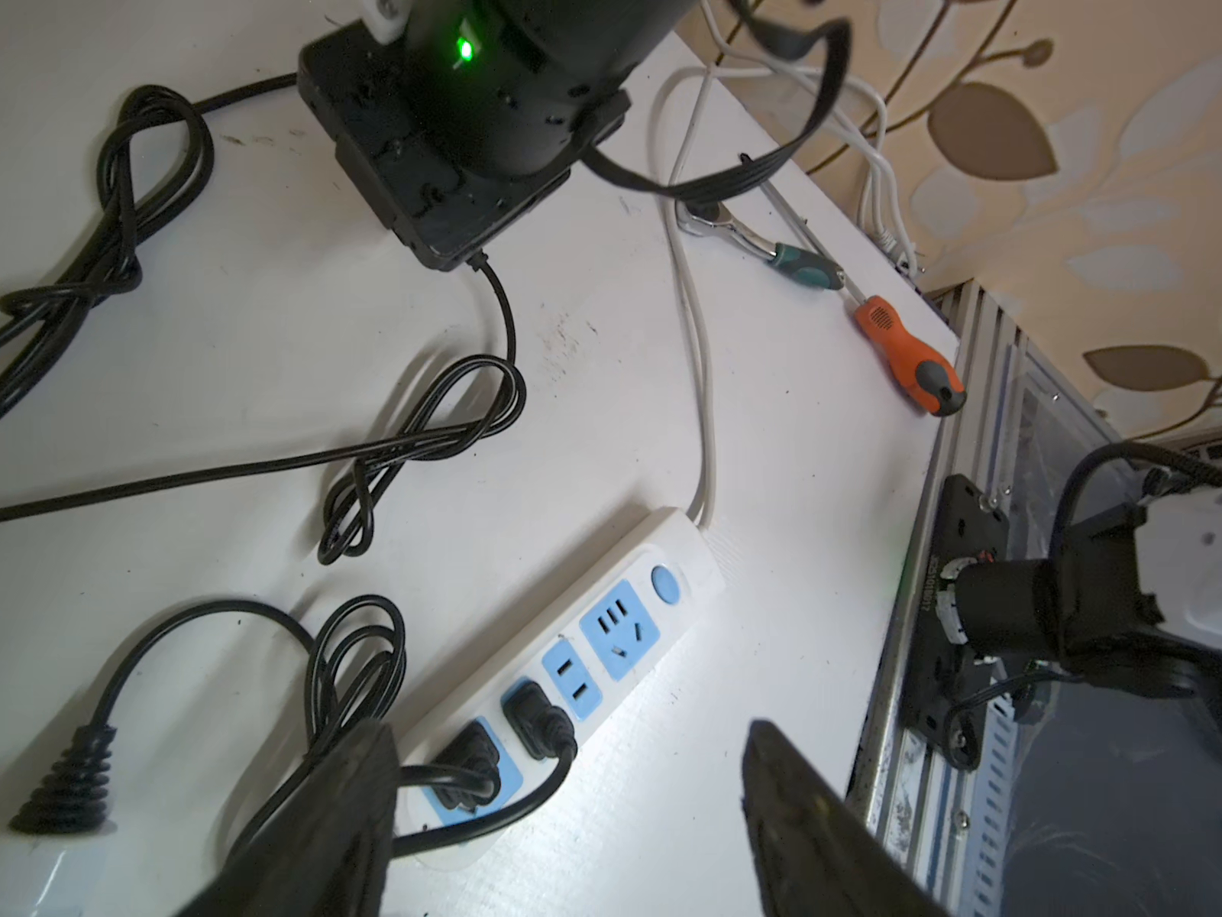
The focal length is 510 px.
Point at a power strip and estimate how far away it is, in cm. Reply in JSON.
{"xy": [632, 587], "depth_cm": 25.8}
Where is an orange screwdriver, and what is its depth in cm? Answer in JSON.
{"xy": [909, 357], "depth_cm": 40.2}
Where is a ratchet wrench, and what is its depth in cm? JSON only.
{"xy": [774, 254], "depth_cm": 38.5}
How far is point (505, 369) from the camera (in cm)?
27.6
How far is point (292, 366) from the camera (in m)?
0.243
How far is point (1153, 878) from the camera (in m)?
0.409
